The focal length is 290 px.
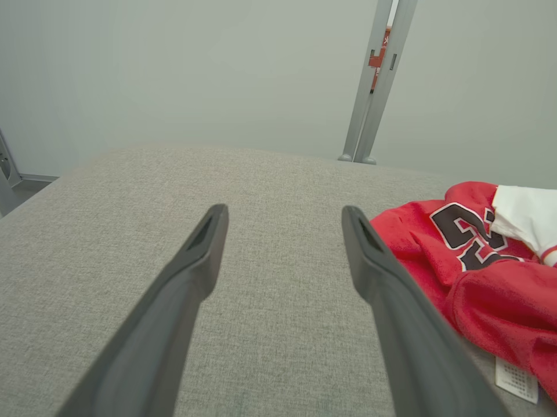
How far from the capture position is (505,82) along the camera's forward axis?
652 mm

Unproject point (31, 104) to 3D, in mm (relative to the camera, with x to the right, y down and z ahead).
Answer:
(-664, -281, 722)

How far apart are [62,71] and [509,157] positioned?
1195mm

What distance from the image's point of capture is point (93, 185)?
1.109 ft

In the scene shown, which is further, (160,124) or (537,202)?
(160,124)

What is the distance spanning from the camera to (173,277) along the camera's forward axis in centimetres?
7.5

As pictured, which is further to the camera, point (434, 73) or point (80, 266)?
point (434, 73)

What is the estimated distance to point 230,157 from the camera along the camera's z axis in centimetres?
42.3

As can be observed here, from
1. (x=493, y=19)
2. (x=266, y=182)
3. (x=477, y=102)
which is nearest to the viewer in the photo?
(x=266, y=182)

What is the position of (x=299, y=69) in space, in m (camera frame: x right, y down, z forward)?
(0.050, -0.333, 0.661)

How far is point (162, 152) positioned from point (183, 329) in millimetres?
400

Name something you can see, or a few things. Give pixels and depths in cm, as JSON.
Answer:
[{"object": "posts", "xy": [383, 87], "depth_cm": 67.6}]

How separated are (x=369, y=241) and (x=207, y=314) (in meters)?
0.160

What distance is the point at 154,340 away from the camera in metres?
0.062

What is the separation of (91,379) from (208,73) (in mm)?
730

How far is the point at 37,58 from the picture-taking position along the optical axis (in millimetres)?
654

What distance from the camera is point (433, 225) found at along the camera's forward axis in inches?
10.70

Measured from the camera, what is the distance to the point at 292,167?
1.342 ft
